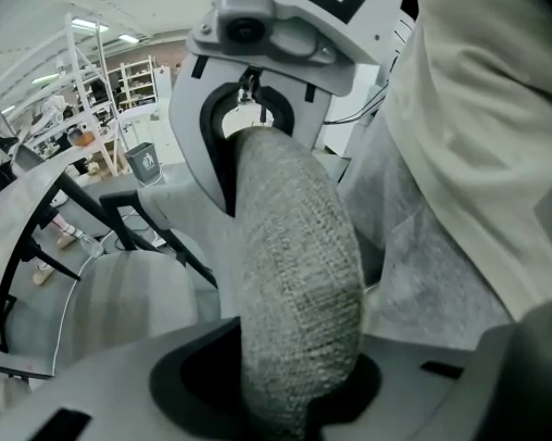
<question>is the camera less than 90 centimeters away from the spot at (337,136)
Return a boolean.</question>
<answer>False</answer>
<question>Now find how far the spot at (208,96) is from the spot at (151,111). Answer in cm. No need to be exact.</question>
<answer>~253 centimeters</answer>
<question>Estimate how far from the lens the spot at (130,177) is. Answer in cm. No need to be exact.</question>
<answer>~133 centimeters</answer>
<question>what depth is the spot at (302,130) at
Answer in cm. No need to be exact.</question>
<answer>~11 centimeters</answer>
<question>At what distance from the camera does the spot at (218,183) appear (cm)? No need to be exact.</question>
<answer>~11 centimeters</answer>
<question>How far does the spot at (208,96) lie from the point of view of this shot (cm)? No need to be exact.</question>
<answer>~9 centimeters</answer>
